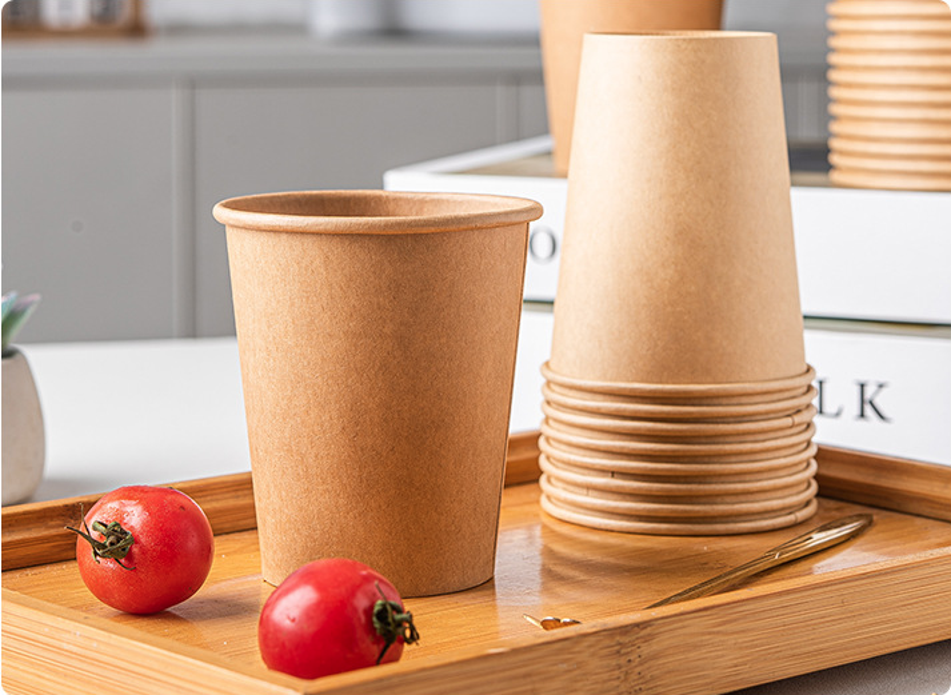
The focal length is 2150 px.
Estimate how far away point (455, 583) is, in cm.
55.2
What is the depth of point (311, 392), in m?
0.534
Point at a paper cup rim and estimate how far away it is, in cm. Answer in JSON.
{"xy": [367, 219], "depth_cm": 51.7}
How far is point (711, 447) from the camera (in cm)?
60.4
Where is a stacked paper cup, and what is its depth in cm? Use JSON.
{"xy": [680, 296], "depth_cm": 60.3}
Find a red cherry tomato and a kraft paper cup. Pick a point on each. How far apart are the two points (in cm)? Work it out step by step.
Red cherry tomato: pixel (332, 620), depth ≈ 47.0 cm
Kraft paper cup: pixel (379, 375), depth ≈ 53.0 cm
Gap in the image plane ≈ 5.3 cm
Depth gap = 53.0 - 47.0 = 6.0 cm
Straight-line distance = √(gap in the image plane² + depth gap²) = √(5.3² + 6.0²) = 8.0 cm
